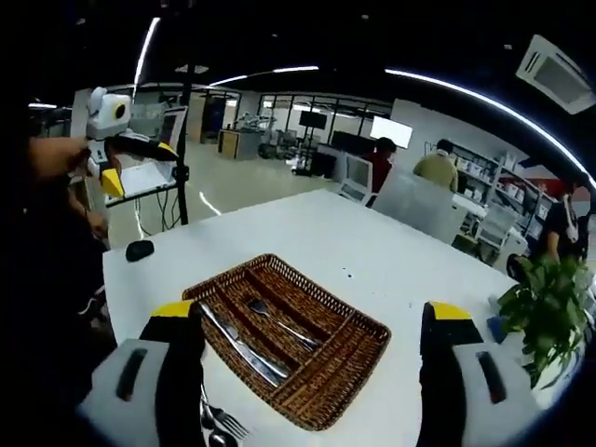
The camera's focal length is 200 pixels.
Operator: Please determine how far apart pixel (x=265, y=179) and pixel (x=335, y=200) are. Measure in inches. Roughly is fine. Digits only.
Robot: 122
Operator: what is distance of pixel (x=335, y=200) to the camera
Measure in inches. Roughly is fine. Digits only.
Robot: 43
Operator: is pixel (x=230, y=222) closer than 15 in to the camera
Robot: no
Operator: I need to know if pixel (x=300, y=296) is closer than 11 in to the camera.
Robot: no
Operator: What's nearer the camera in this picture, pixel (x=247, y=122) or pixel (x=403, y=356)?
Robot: pixel (x=403, y=356)
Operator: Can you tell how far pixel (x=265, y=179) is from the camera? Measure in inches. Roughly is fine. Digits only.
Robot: 155
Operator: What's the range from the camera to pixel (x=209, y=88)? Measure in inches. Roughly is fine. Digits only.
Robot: 197
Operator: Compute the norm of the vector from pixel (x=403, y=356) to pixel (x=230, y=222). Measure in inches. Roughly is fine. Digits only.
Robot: 26
